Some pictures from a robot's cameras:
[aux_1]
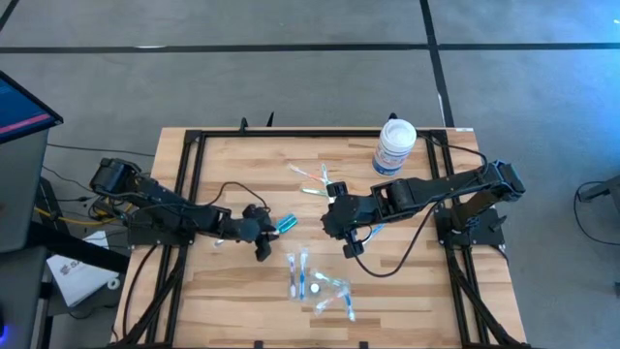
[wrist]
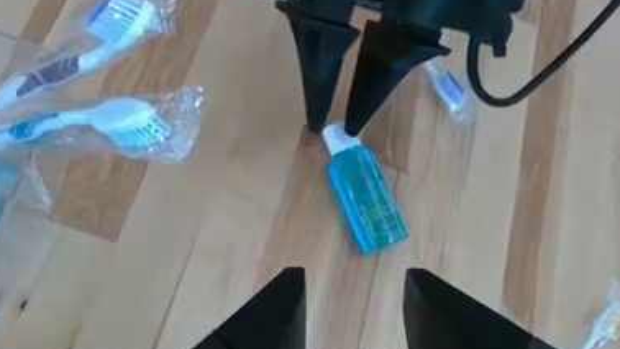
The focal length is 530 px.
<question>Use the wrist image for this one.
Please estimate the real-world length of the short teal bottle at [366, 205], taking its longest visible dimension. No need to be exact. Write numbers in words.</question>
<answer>Nine centimetres</answer>
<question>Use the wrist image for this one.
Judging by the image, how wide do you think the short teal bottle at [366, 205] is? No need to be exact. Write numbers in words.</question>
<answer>Four centimetres</answer>
